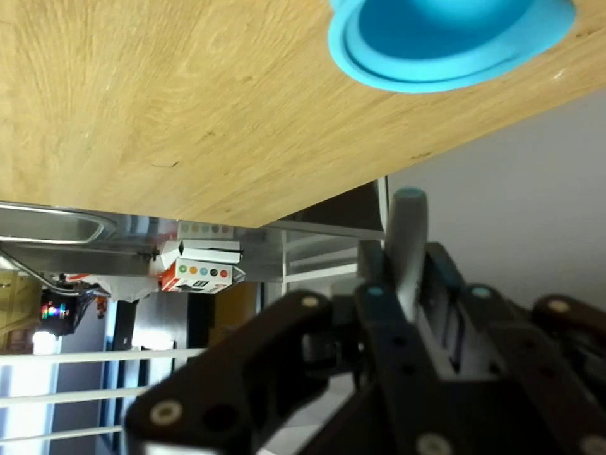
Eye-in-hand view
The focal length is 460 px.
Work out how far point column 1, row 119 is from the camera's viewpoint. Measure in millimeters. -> 441 mm
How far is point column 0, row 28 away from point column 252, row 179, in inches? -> 13.7 in
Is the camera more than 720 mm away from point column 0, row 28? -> No
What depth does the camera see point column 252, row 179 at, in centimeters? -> 62.6 cm
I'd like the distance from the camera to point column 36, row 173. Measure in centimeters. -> 58.9 cm
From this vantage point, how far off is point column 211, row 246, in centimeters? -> 124.6 cm
